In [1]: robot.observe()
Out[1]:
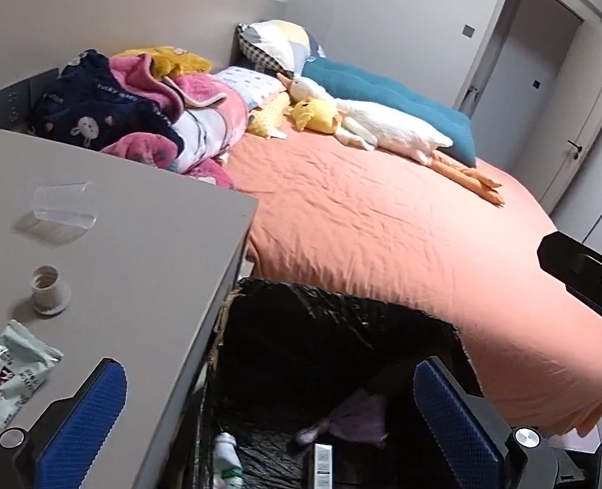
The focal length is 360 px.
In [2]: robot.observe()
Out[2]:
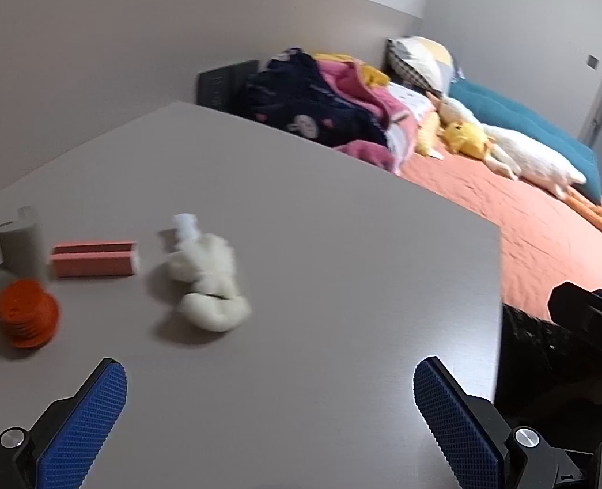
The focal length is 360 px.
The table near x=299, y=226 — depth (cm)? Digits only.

31.4

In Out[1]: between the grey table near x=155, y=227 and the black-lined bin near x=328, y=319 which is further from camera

black-lined bin

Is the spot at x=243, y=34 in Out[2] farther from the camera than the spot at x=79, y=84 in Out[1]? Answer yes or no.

yes

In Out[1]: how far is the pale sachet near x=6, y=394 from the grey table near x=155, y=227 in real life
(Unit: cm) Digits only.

20.0

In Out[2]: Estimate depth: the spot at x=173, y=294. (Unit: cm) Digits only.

23.3

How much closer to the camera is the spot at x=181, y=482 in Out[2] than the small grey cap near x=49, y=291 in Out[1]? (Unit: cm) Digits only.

5.5

